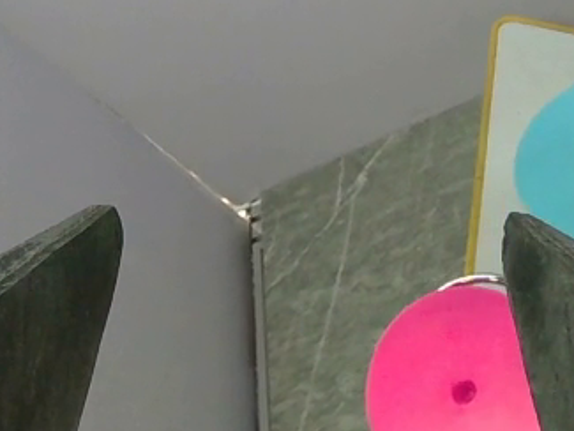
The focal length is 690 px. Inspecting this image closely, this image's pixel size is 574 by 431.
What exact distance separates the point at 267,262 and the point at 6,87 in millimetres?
337

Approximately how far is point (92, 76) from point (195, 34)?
11.4 cm

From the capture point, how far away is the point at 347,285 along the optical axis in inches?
28.22

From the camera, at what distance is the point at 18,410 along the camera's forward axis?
0.348 feet

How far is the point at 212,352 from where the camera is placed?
2.343 ft

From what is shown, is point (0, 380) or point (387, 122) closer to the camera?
point (0, 380)

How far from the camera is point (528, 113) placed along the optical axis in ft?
1.800

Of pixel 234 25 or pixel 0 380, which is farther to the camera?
pixel 234 25

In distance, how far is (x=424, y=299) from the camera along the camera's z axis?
0.871 ft

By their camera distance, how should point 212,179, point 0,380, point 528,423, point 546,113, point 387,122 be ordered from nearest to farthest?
point 0,380 < point 528,423 < point 546,113 < point 387,122 < point 212,179

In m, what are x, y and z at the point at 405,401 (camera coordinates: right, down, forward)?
(0.043, 0.067, 0.259)

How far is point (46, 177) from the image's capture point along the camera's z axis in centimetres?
59.4

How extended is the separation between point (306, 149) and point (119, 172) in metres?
0.221

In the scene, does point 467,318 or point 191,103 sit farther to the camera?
point 191,103

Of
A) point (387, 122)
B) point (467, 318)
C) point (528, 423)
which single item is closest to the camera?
point (528, 423)

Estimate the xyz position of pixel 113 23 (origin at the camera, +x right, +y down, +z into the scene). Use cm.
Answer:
(-16.0, -17.7, 62.9)

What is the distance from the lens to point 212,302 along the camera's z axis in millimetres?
746

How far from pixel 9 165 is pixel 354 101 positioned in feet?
1.158

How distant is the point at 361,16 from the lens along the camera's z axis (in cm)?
64.5

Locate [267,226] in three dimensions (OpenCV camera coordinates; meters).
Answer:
(-0.022, 0.012, 0.818)

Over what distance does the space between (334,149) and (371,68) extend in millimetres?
129

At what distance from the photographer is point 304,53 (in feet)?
2.225

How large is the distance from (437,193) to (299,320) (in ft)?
0.634
